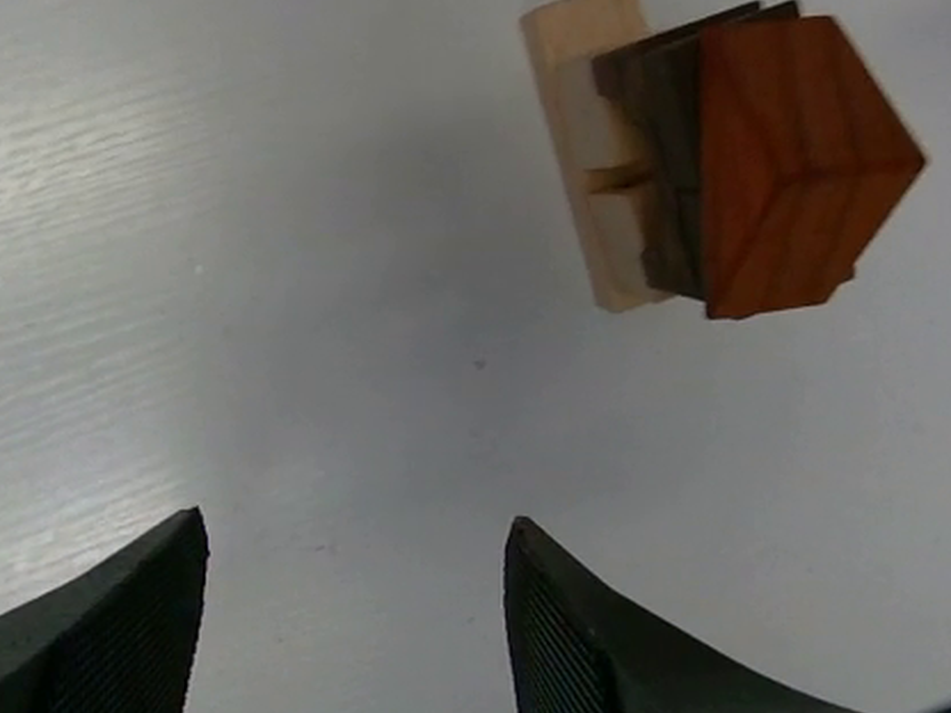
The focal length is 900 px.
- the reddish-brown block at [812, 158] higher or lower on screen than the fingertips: higher
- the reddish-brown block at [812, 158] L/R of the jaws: right
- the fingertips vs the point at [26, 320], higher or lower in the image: lower
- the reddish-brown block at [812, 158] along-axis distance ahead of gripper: 55 mm
